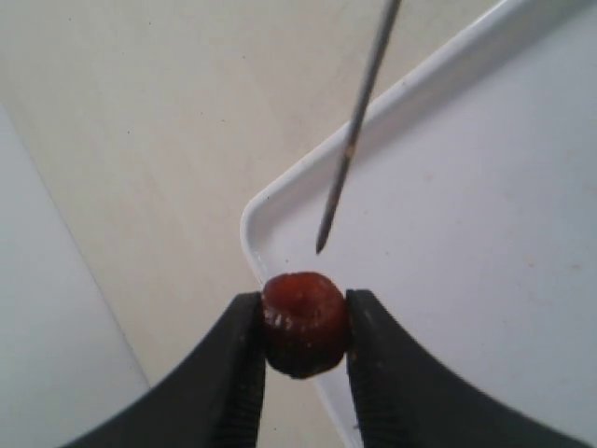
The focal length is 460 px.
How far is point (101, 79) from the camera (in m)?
0.358
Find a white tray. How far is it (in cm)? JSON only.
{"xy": [465, 223], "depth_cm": 20.4}
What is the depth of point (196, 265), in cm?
33.6
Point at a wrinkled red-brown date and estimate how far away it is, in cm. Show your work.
Location: (305, 312)
Edge pixels: (303, 272), (309, 377)
Span in the image = sqrt((309 - 303)^2 + (377 - 272)^2) = 105 px
Actual span ≈ 2.4 cm
Distance = focal length * actual span / span in the image = 460 * 2.4 / 105 = 10.5 cm
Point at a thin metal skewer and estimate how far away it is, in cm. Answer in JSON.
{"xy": [369, 77], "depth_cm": 21.6}
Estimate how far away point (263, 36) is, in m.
0.252
